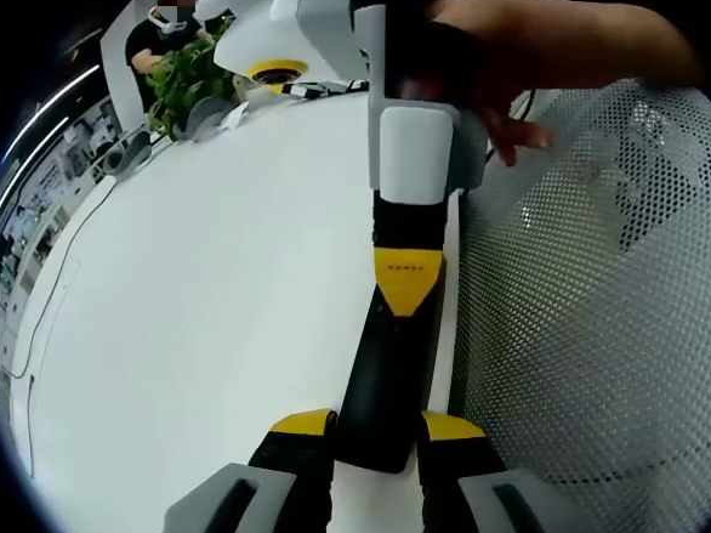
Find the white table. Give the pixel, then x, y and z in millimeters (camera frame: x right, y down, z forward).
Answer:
(220, 288), at (-103, 15, 175)

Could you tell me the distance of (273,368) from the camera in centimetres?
13.5

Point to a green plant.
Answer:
[189, 75]

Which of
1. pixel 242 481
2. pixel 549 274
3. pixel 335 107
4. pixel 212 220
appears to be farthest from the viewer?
pixel 335 107

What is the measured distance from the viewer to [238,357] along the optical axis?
0.141 m

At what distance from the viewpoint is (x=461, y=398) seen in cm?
11.6

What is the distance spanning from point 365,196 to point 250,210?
111mm

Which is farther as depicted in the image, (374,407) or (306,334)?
(306,334)

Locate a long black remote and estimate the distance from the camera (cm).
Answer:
(390, 361), 11.9 cm

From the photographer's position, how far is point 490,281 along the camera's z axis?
5.51 inches

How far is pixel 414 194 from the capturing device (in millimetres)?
73

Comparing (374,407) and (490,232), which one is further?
(490,232)

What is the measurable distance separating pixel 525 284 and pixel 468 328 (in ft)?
0.143

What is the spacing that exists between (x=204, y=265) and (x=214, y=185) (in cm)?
14.0

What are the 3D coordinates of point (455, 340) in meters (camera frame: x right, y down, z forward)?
(0.058, 0.043, 0.137)

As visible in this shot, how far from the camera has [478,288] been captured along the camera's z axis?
0.146 m

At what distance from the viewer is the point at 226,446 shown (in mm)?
106

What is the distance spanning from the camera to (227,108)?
431 mm

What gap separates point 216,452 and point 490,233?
22.2 centimetres

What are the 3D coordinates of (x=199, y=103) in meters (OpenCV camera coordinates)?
(-0.315, -0.324, 0.361)
